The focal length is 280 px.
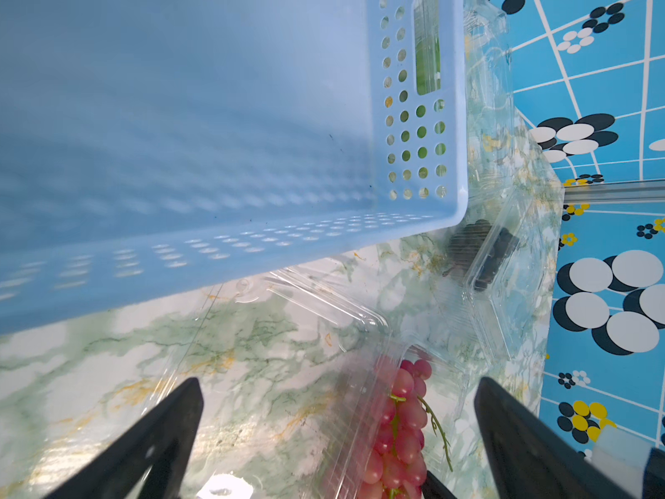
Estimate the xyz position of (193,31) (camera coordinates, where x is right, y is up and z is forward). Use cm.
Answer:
(-8.2, 12.0, 15.9)

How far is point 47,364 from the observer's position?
0.448 feet

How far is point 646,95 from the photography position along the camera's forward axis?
16.56 inches

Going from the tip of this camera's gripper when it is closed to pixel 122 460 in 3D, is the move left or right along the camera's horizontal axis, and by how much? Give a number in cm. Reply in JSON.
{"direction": "left", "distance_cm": 4.8}

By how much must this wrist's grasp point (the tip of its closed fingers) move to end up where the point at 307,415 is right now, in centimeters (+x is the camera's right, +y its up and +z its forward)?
(-2.1, -8.1, 13.9)

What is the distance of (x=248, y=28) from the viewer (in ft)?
0.583

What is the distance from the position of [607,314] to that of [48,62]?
961mm

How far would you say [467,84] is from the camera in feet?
1.203

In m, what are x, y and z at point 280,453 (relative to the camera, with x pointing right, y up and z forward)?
(-0.040, -0.145, 0.222)

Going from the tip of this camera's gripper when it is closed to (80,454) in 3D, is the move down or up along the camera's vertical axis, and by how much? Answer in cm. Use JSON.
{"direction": "down", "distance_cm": 5.1}

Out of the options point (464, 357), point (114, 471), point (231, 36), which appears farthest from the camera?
point (464, 357)

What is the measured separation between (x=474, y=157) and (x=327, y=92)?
0.270 meters

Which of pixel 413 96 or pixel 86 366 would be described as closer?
pixel 86 366

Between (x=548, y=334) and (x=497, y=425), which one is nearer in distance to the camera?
(x=497, y=425)

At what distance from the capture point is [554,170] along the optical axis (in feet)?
2.077

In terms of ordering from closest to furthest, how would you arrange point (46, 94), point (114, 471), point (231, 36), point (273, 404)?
point (114, 471) < point (46, 94) < point (231, 36) < point (273, 404)

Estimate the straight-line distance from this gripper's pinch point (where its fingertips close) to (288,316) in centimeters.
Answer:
12.5

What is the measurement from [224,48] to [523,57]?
0.453 meters

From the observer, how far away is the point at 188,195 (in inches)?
6.55

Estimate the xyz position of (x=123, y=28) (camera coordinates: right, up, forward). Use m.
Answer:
(-0.108, 0.107, 0.139)

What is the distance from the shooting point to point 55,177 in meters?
0.131

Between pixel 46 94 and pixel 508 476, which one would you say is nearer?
pixel 508 476

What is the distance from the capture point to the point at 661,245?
613mm

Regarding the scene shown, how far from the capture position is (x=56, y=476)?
143mm

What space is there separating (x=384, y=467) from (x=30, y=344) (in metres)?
0.224

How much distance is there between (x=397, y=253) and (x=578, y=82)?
16.81 inches

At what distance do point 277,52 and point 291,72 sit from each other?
0.049 feet
